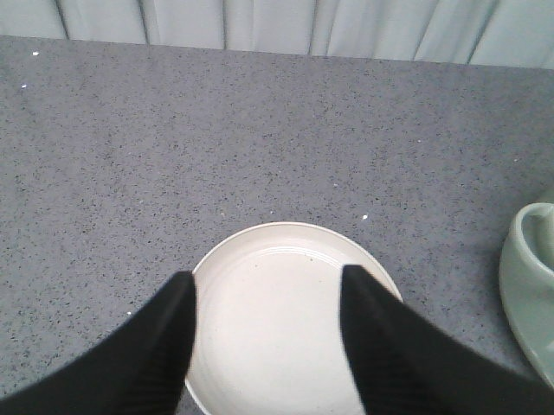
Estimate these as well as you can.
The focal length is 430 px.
the white plate z distance from camera	36 cm.
in-plane offset from the gripper axis to the white plate	Right 1 cm / down 19 cm.
